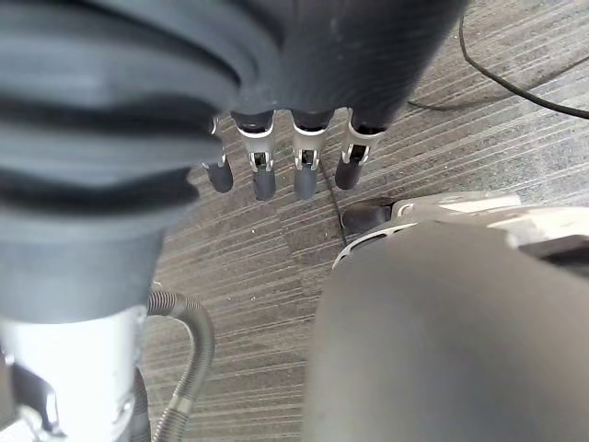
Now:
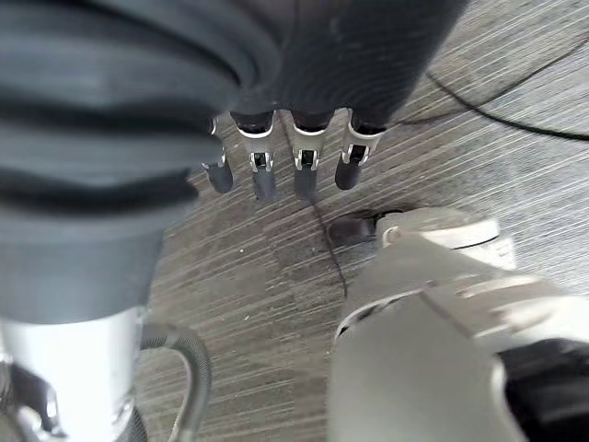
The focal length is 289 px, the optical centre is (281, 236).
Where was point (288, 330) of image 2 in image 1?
[292, 314]
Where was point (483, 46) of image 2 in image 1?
[524, 32]
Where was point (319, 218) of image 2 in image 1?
[334, 203]
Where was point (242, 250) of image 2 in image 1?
[254, 230]
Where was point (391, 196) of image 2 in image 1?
[412, 185]
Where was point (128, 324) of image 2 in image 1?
on the gripper
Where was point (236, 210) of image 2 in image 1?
[250, 189]
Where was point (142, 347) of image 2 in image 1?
[147, 313]
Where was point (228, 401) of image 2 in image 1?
[228, 378]
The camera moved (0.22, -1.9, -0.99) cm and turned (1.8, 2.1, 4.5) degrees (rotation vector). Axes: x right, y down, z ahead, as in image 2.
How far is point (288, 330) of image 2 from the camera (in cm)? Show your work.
In image 1: (292, 314)
Lens distortion: small
Corrected for the turn = (292, 314) rotated by (-1.8, -2.1, -4.5) degrees = (288, 323)
Shift in y = 323 - 330 = -7 px, too small to triangulate
Estimated depth ≈ 68.8 cm
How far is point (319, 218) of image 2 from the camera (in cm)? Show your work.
In image 1: (334, 203)
Lens distortion: small
Corrected for the turn = (334, 203) rotated by (-1.8, -2.1, -4.5) degrees = (321, 209)
Shift in y = 209 - 218 = -9 px, too small to triangulate
Estimated depth ≈ 61.9 cm
